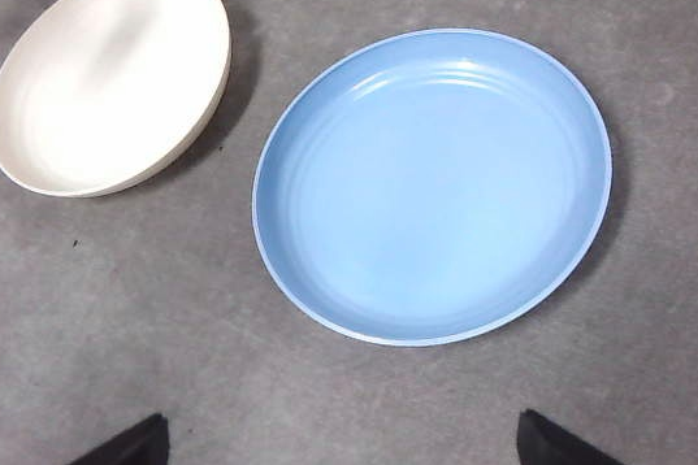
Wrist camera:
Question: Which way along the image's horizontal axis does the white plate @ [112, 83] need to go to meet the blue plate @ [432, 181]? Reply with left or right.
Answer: right

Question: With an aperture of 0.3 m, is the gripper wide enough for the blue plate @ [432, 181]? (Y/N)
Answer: Y

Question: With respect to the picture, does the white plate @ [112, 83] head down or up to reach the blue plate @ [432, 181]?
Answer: down

